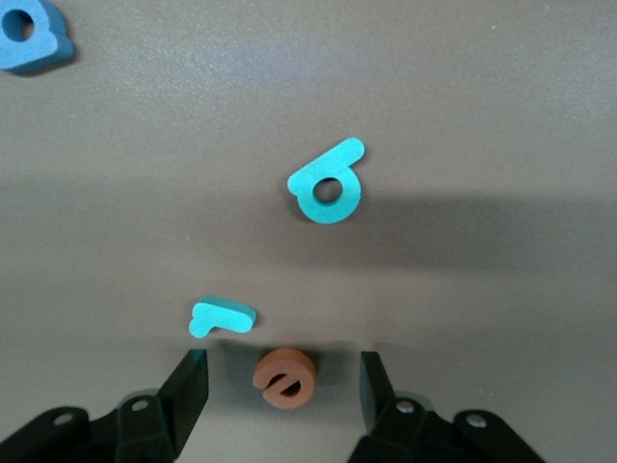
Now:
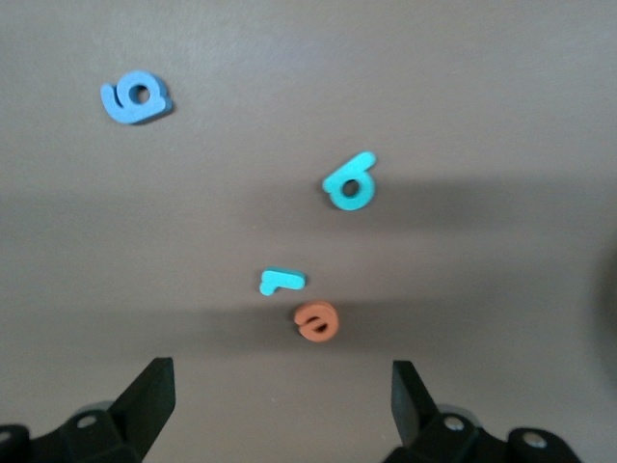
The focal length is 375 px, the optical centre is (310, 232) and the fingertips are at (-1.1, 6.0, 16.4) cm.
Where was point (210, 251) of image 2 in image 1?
[124, 268]
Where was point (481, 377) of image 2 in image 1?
out of view
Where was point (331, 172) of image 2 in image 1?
[301, 165]
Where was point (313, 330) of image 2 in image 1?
[279, 393]
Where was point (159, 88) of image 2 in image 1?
[49, 19]
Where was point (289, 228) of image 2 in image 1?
[237, 243]
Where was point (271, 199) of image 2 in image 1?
[213, 199]
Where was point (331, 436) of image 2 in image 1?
out of view
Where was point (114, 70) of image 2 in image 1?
out of view
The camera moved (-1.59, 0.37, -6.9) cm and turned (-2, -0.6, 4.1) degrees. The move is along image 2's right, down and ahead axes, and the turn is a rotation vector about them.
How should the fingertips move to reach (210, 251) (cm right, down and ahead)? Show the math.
Match in image 1: (124, 268)
Lens distortion: small
Corrected for the turn = (124, 268) rotated by (2, 0.6, -4.1) degrees = (132, 268)
Shift in x = 132 - 210 = -78 px
Pixels from centre = 132 - 310 = -178 px
Depth = (focal length × move right - pixels from centre × move ahead) / shift = (375 × (-1.59) - (-178) × (-6.9)) / (-78) = (-596.25 - 1228.2) / (-78) = -1824.45 / (-78) = 23.4 cm
Right of the camera = (x - centre x) × depth / focal length = (210 - 310) × 23.4 / 375 = -6.2 cm
Down from the camera = (y - centre y) × depth / focal length = (251 - 232) × 23.4 / 375 = 1.2 cm
Offset = (right, down, depth) - fingertips = (-6.2, 1.2, 23.4) - (-1.1, 6.0, 16.4) = (-5.1, -4.8, 7.0) cm
Is that point where the fingertips would close? no
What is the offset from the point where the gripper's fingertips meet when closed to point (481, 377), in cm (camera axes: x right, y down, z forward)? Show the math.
Match in image 1: out of view, so can't triangulate
Estimated depth ≈ 24.8 cm
Right of the camera = (x - centre x) × depth / focal length = (481 - 310) × 24.8 / 375 = 11.3 cm
Down from the camera = (y - centre y) × depth / focal length = (377 - 232) × 24.8 / 375 = 9.6 cm
Offset = (right, down, depth) - fingertips = (11.3, 9.6, 24.8) - (-1.1, 6.0, 16.4) = (12.4, 3.6, 8.4) cm
Is that point where the fingertips would close? no
